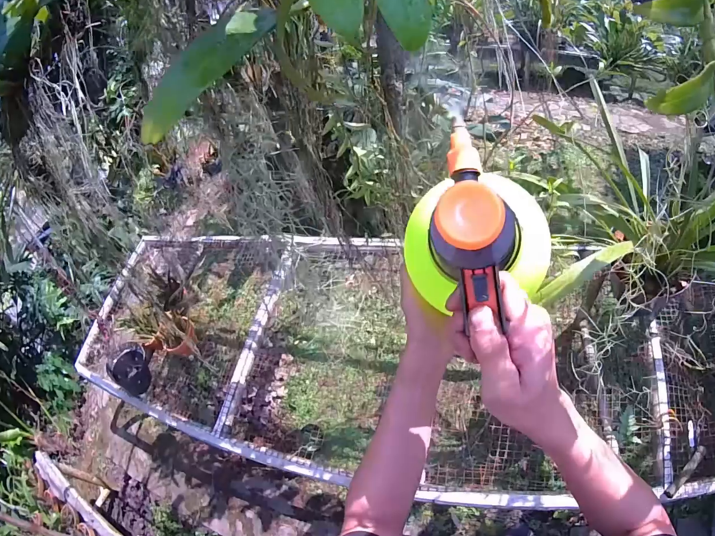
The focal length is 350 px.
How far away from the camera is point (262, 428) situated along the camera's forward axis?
1.62 metres

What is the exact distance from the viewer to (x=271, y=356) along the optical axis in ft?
6.14

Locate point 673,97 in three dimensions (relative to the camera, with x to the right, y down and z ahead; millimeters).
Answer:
(111, -70, 80)

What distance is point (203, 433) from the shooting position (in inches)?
41.23

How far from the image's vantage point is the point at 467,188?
0.497ft

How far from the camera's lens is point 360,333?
1.89 metres

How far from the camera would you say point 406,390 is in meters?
0.38

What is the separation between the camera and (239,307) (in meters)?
2.23

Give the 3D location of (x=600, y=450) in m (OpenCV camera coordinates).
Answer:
(0.200, 0.159, 0.218)

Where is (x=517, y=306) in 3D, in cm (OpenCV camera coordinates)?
(10.0, 2.4, 20.4)

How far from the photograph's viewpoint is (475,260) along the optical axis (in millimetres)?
202

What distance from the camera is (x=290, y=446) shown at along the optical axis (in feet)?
4.96
